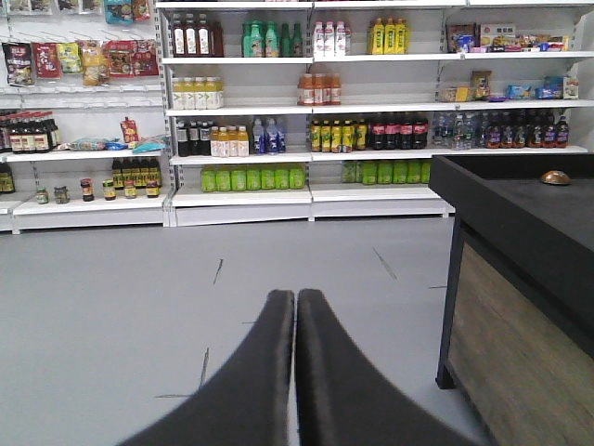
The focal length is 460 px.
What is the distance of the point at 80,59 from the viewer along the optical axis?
9.529ft

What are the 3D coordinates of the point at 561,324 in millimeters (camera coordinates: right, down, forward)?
(502, 218, 868)

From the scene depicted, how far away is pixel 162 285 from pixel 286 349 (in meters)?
2.190

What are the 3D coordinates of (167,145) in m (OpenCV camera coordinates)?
(-0.836, -0.419, 3.056)

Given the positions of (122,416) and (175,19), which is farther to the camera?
(175,19)

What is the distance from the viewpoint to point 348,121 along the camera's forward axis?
2.983m

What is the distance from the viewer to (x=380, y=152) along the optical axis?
300.1cm

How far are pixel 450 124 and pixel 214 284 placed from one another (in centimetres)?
194.2

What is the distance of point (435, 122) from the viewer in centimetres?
319.8

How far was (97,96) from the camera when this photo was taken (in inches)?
118.57

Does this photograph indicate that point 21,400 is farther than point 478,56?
No

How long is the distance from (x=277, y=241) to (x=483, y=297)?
1588 millimetres

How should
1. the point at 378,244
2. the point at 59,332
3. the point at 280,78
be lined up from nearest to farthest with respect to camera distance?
the point at 59,332, the point at 378,244, the point at 280,78

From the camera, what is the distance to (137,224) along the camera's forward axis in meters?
2.903

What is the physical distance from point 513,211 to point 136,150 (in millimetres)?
2385

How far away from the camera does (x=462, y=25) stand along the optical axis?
2.981 meters

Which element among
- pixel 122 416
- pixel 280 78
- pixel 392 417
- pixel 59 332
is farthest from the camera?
pixel 280 78

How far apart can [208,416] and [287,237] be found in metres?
2.664

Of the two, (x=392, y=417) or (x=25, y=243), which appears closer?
(x=392, y=417)

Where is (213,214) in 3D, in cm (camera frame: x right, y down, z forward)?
(-51.2, 3.6, 291.6)

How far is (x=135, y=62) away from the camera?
2.937 m

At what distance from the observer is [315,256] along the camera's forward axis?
8.049ft

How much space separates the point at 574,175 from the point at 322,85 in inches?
71.93
